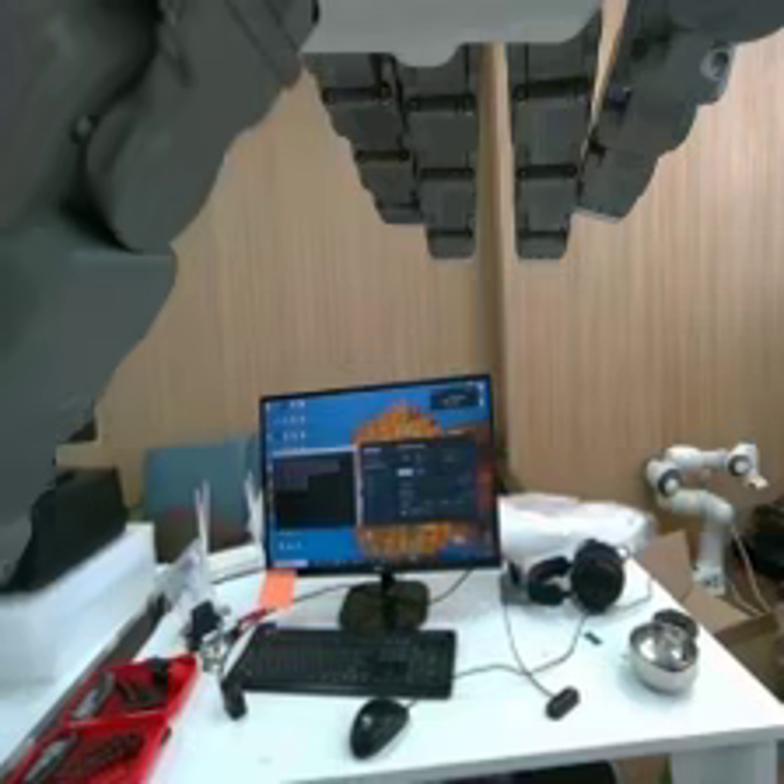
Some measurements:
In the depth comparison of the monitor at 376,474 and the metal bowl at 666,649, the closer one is the metal bowl.
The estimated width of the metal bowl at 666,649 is 10.7 centimeters.
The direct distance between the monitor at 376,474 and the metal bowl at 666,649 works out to 61.3 centimeters.
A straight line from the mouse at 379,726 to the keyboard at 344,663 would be 18.6 centimeters long.
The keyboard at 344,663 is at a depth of 93.1 centimeters.
